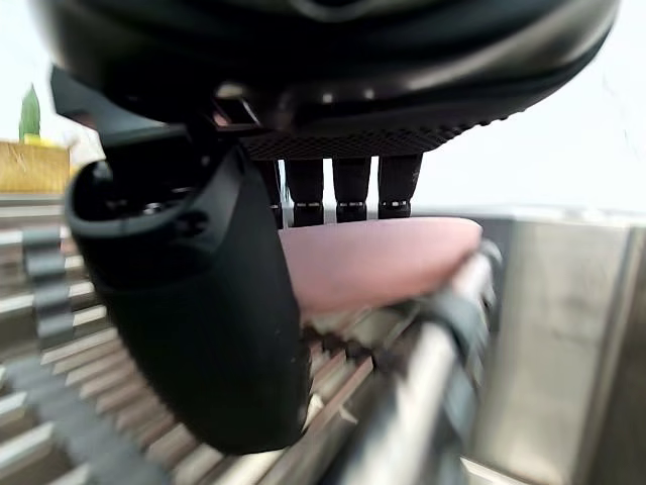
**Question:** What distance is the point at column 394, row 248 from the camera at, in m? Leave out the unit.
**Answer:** 0.086

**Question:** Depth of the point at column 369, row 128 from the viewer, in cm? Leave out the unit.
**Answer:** 6.5

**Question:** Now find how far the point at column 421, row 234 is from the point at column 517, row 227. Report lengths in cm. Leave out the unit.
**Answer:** 14.1

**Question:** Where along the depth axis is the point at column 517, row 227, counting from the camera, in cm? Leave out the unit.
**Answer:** 19.5

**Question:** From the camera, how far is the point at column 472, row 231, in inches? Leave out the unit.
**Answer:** 3.8

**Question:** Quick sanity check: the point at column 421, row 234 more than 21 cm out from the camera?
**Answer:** No

